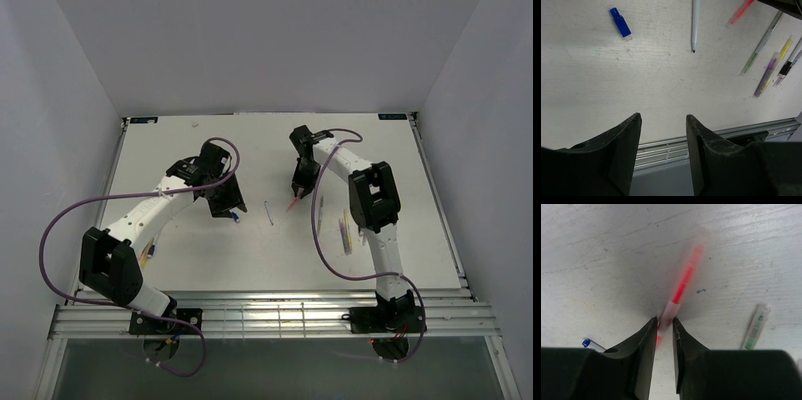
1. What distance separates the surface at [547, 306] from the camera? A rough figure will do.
156 mm
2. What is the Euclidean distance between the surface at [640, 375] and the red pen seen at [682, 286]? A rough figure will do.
66 mm
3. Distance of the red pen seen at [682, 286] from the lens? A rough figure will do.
119 mm
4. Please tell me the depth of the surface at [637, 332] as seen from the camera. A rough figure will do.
108 mm
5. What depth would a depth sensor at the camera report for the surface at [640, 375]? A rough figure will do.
85 mm
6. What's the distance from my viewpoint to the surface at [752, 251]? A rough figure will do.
95 mm
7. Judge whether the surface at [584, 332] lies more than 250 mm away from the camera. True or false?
false
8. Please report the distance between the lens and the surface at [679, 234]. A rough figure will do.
92 mm
